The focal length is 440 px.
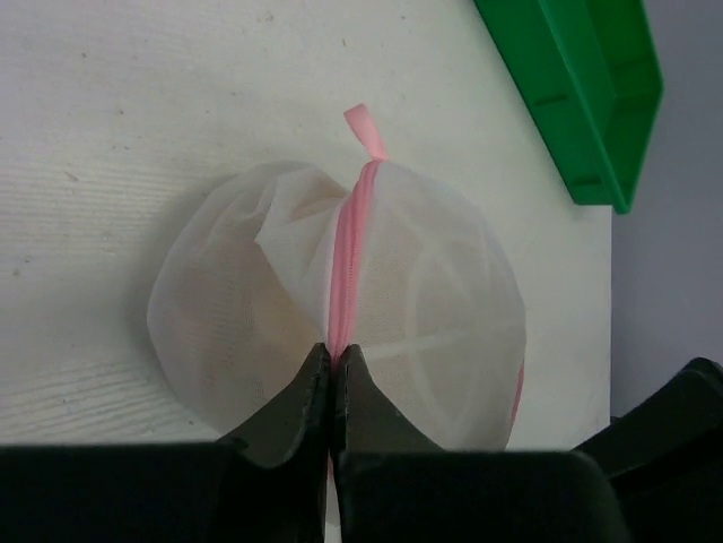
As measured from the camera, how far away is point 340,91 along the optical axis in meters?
0.31

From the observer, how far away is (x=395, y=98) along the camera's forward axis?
34.4cm

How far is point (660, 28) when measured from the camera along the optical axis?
0.64 meters

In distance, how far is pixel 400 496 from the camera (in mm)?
31

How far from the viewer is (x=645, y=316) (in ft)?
2.23

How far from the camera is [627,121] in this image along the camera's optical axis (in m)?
0.61

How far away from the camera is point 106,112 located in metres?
0.21

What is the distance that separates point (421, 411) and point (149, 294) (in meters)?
0.15

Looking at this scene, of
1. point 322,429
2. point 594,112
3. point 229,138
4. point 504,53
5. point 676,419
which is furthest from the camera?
point 594,112

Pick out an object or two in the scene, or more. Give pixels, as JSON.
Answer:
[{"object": "laundry bag", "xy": [440, 294]}]

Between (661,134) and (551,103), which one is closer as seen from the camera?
(551,103)

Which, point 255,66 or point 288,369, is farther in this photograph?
point 255,66

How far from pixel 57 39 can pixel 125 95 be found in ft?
0.11

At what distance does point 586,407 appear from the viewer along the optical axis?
2.050ft

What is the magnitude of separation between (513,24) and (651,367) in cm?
55.5

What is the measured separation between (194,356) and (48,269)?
78 millimetres

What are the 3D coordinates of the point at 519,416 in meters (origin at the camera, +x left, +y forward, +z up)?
(-0.169, 0.493, -0.159)

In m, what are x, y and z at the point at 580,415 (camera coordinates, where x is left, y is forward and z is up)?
(-0.293, 0.607, -0.195)
